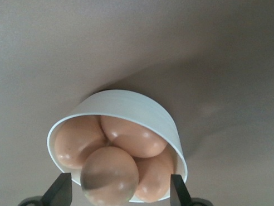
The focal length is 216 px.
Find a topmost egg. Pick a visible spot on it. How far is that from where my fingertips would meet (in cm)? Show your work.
Where the fingertips would meet: pixel (122, 183), depth ≈ 16.4 cm
Topmost egg: pixel (109, 176), depth ≈ 14.5 cm
Ahead = object depth - fingertip depth = 14.5 - 16.4 = -1.9 cm
Right of the fingertips ≈ -0.7 cm
Down from the fingertips ≈ -1.1 cm
Distance = √(ahead² + right² + down²) = √((-1.9)² + (-0.7)² + (-1.1)²) = 2.3 cm
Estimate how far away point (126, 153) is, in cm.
16.5
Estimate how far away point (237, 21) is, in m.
0.135
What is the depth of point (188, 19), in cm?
13.9
